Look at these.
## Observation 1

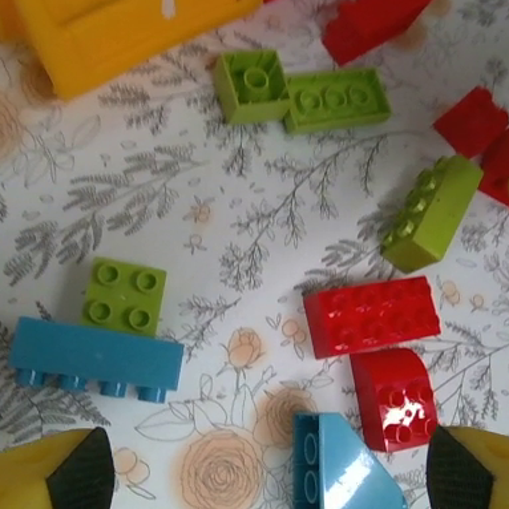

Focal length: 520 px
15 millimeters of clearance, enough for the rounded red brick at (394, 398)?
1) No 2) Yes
1) No

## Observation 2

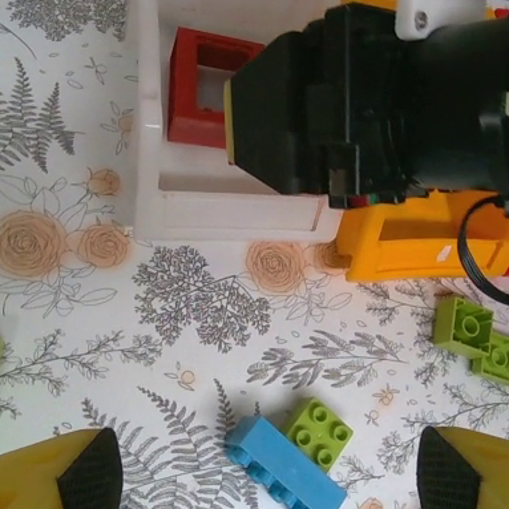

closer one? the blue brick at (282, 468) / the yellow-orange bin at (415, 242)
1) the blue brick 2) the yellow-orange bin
1) the blue brick

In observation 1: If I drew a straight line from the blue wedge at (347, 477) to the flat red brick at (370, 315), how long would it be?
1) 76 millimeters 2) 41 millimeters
1) 76 millimeters

